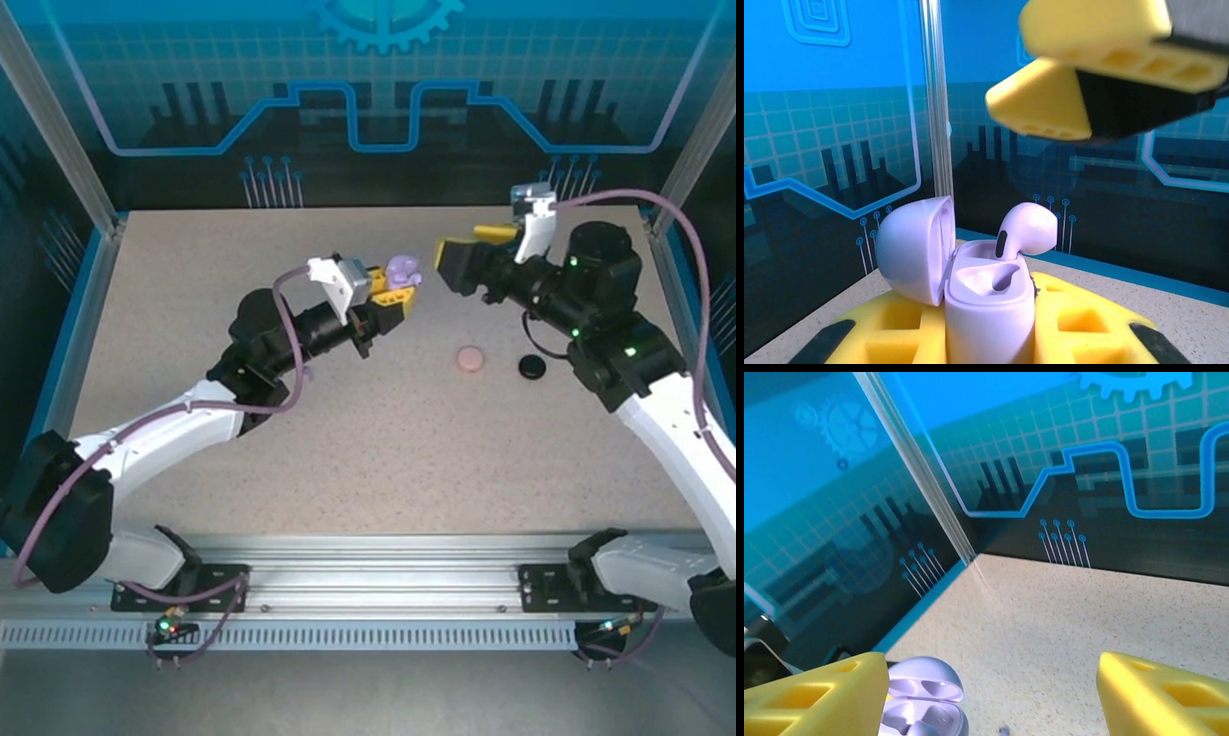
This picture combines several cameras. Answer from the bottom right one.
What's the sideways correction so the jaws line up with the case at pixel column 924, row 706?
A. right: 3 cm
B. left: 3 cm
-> B
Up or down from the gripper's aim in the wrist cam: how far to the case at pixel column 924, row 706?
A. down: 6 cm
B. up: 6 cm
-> A
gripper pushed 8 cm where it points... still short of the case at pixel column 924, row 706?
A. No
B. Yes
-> A
